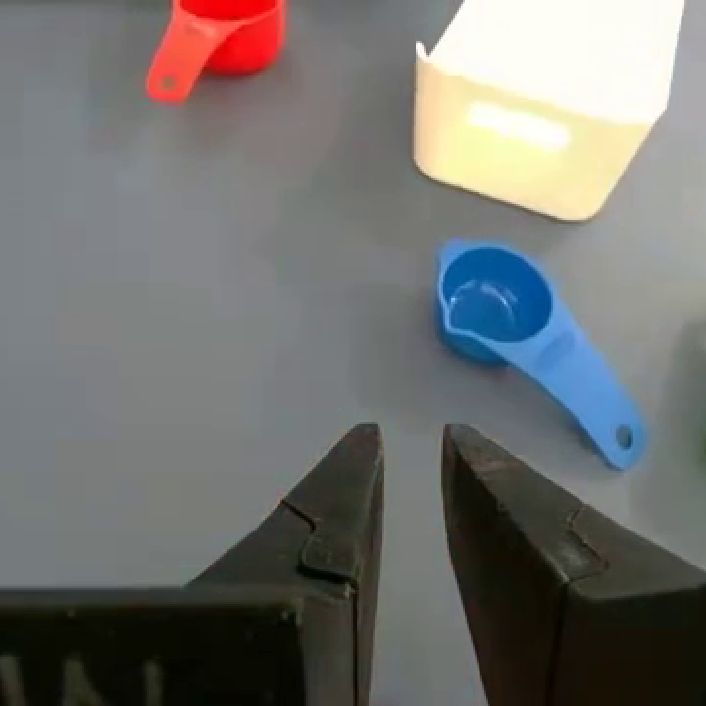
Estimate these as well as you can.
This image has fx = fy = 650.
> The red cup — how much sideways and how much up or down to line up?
4.0 inches left, 4.1 inches up.
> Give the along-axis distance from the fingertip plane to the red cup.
14.4 inches.
